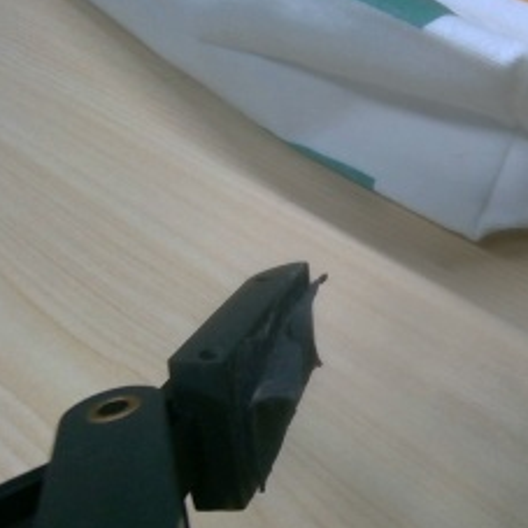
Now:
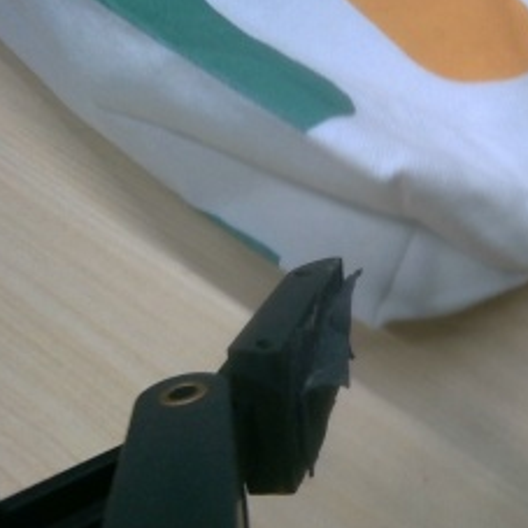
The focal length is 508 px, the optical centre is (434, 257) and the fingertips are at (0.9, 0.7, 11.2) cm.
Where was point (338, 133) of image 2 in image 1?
[453, 27]
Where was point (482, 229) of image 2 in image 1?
out of view
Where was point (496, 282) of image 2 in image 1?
out of view
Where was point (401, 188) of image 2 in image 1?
[520, 75]
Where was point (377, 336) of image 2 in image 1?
[470, 251]
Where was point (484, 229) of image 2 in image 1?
out of view
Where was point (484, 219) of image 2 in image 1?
out of view
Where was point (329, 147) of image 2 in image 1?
[446, 39]
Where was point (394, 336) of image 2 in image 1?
[486, 251]
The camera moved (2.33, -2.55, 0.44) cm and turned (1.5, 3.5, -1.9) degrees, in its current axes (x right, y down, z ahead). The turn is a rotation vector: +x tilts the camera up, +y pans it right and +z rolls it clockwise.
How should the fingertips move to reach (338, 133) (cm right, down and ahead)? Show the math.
In image 1: (453, 27)
Lens distortion: small
Without the rotation = (453, 27) rotated by (-1.5, -3.5, 1.9) degrees = (429, 43)
Disparity in x = 429 - 338 = 91 px
Pixels from centre = 429 - 434 = -5 px
Depth = (focal length * move right - pixels from centre * move ahead) / disparity = (508 * 2.33 - (-5) * 0.44) / 91 = (1183.64 - (-2.2)) / 91 = 1185.84 / 91 = 13.0 cm
Right of the camera = (x - centre x) * depth / focal length = (338 - 434) * 13.0 / 508 = -2.5 cm
Down from the camera = (y - centre y) * depth / focal length = (133 - 257) * 13.0 / 508 = -3.2 cm
From the fingertips = (right, down, depth) - fingertips = (-2.5, -3.2, 13.0) - (0.9, 0.7, 11.2) = (-3.4, -3.9, 1.8) cm
If I closed now, would that point be between the fingertips? no
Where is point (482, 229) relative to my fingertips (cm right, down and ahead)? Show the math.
In image 1: out of view, so can't triangulate
Depth ≈ 15.6 cm
Right of the camera = (x - centre x) * depth / focal length = (482 - 434) * 15.6 / 508 = 1.5 cm
Down from the camera = (y - centre y) * depth / focal length = (229 - 257) * 15.6 / 508 = -0.9 cm
From the fingertips = (right, down, depth) - fingertips = (1.5, -0.9, 15.6) - (0.9, 0.7, 11.2) = (0.6, -1.6, 4.4) cm
If I closed now, would that point be between the fingertips? no
